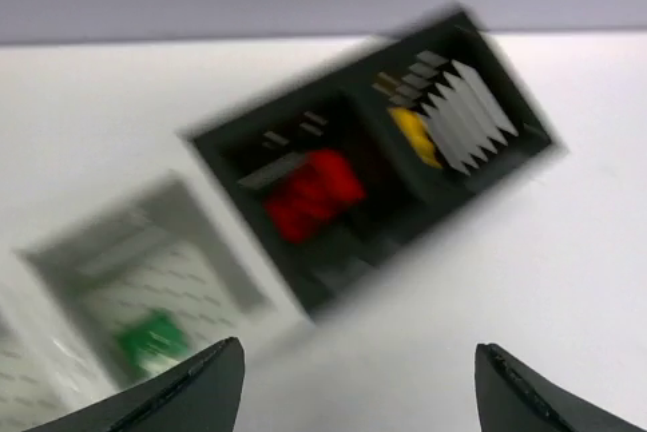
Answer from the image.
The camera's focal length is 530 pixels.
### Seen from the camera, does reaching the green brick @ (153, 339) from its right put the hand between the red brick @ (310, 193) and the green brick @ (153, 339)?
Yes

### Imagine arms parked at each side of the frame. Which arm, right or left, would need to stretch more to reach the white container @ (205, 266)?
Right

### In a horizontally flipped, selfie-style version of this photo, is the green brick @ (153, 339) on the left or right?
Right

